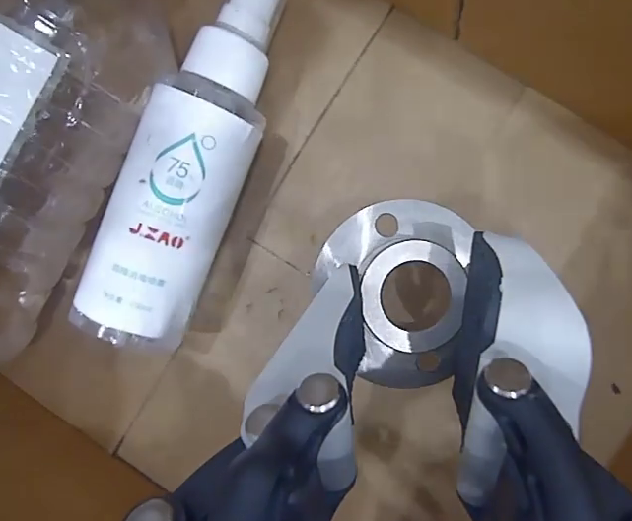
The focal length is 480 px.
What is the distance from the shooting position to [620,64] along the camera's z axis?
4.97 inches

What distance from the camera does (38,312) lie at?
20.5 centimetres

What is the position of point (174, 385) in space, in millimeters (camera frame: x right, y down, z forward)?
(-59, 52, 213)

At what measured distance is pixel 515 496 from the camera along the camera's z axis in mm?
70

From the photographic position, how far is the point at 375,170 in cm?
19.1

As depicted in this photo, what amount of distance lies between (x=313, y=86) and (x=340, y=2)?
3.6cm

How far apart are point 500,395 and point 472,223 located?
0.11 metres

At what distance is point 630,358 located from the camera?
0.17 metres

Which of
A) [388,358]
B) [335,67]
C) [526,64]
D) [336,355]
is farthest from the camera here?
[335,67]

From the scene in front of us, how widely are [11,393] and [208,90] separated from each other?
0.15m

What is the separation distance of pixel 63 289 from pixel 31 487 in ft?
0.26

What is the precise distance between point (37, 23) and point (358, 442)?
0.18 m

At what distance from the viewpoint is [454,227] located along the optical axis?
13.1 cm

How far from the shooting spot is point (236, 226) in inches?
8.11

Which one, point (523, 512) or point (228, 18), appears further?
point (228, 18)

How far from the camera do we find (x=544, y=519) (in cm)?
6.1

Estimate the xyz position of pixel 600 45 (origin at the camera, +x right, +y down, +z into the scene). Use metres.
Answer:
(0.082, -0.064, 0.125)

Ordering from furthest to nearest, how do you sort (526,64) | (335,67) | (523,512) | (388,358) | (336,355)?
(335,67)
(526,64)
(388,358)
(336,355)
(523,512)

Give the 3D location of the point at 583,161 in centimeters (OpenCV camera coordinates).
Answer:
(10.3, -4.0, 17.0)

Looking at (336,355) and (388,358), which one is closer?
(336,355)

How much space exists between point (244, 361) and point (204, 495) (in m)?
0.13

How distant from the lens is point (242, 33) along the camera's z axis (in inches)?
6.97

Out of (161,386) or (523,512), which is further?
(161,386)
